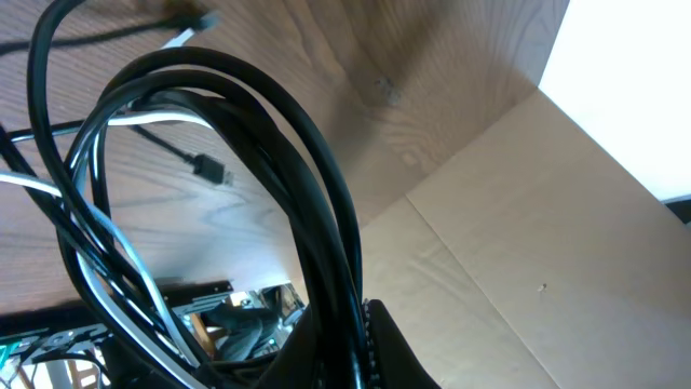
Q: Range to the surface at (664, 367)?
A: I'd estimate 69.6 cm.
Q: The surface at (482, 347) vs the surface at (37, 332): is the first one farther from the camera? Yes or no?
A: yes
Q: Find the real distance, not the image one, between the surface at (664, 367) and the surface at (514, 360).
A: About 27.3 cm.
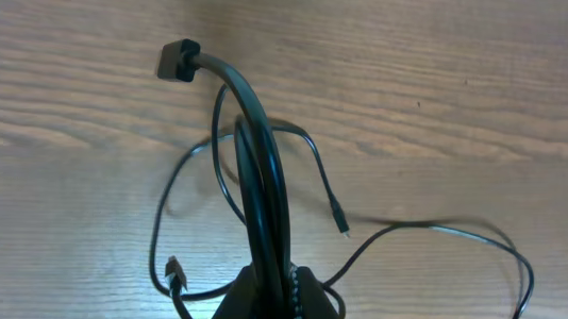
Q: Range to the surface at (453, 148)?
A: I'd estimate 36.4 cm.
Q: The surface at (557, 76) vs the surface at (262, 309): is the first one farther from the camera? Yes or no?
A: yes
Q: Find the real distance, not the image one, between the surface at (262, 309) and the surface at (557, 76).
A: About 46.3 cm.
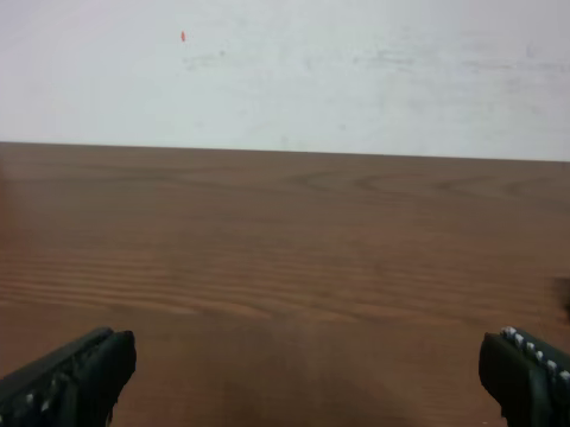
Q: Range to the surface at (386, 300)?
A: I'd estimate 33.3 cm.
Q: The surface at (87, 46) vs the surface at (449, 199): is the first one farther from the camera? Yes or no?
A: yes
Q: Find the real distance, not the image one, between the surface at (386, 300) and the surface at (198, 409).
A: About 17.3 cm.
